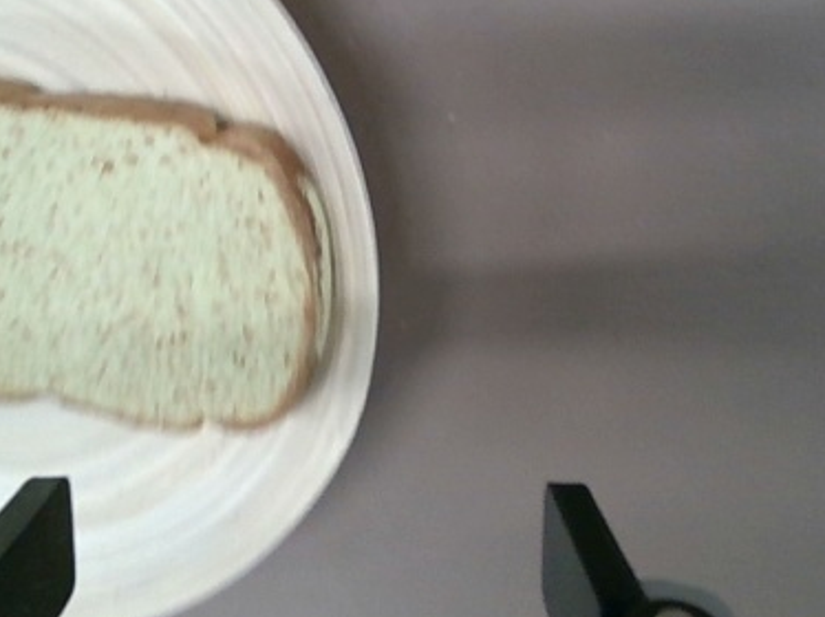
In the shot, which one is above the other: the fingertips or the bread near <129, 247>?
The bread near <129, 247>

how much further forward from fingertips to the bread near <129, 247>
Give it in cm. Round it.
11 cm

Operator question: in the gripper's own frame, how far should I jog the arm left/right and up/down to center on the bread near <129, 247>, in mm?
Left by 64 mm, up by 31 mm

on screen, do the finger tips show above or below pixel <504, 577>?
Above

